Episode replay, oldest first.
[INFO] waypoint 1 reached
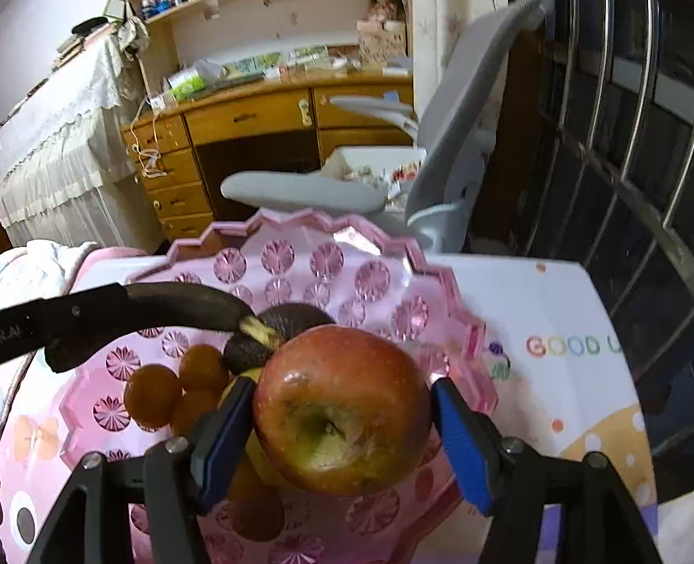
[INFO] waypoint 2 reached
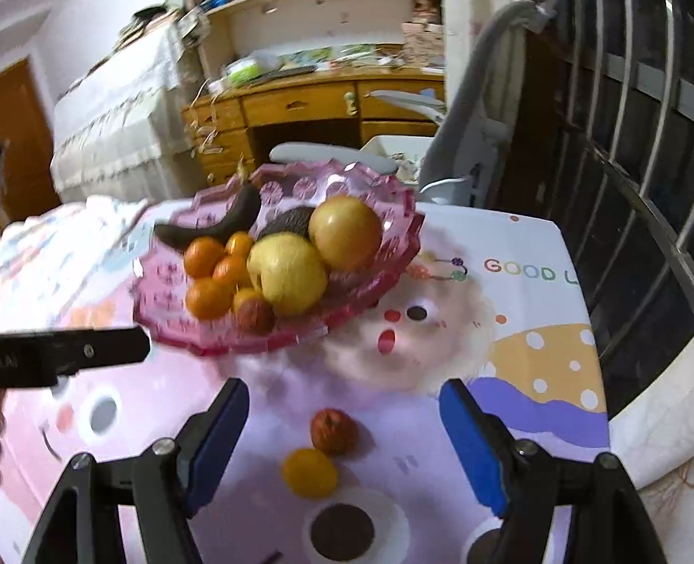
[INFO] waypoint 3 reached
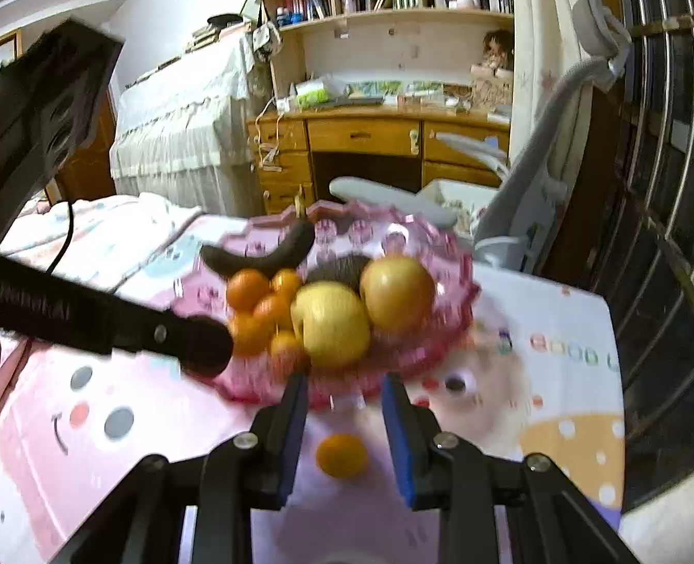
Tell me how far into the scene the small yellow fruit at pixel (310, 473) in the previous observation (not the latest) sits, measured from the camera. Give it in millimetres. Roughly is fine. 160 mm.
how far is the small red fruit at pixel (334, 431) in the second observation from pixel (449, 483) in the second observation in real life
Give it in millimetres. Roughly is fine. 85 mm.
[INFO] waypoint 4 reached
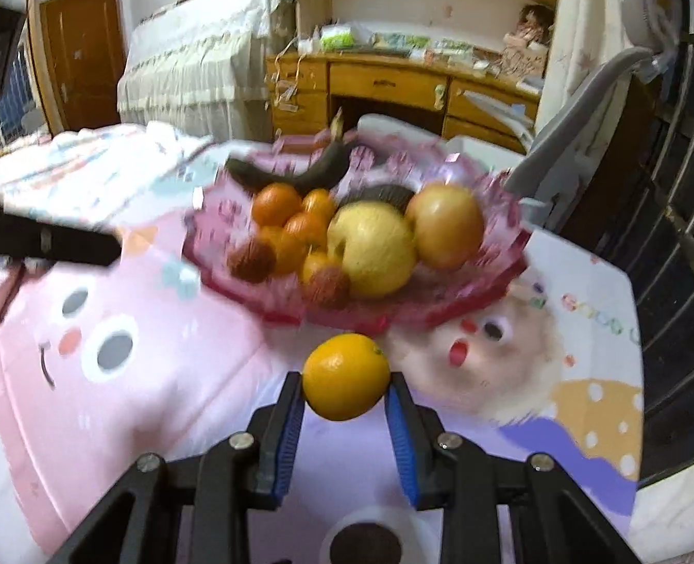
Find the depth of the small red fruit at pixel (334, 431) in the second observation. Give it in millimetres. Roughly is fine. 179 mm.
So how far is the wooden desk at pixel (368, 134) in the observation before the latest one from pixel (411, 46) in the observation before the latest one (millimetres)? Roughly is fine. 687 mm.
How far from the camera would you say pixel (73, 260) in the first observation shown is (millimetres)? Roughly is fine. 572 mm.
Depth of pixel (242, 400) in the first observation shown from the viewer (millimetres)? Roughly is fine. 98 mm.
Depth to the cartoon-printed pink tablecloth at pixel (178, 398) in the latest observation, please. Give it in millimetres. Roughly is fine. 190 mm.
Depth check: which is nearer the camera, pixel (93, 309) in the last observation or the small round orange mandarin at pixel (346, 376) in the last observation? The small round orange mandarin at pixel (346, 376) in the last observation.
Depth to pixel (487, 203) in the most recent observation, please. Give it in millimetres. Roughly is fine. 263 mm.
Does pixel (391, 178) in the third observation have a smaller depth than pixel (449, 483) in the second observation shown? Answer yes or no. No.
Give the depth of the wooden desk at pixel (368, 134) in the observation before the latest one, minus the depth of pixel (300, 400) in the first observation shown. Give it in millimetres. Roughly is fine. 1037 mm.
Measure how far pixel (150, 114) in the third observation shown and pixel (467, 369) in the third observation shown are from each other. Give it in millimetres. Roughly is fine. 2282 mm.
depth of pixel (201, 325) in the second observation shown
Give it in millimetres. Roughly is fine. 244 mm.
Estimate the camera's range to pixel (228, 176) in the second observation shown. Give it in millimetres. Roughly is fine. 1414 mm.
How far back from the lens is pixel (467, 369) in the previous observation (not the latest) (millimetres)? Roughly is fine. 257 mm.
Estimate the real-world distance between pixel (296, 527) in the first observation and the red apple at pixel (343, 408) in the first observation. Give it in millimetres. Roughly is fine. 95 mm.
